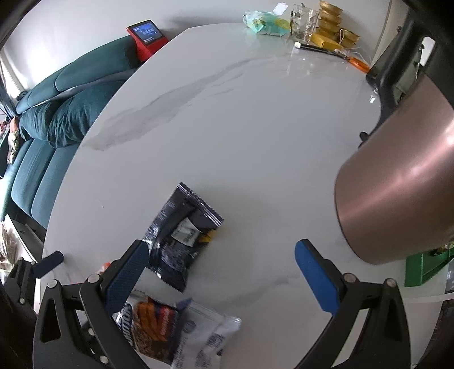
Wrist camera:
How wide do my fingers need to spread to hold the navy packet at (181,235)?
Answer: 0.052 meters.
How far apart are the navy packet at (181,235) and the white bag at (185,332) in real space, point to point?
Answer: 0.085 meters.
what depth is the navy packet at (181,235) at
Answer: 0.140 meters.
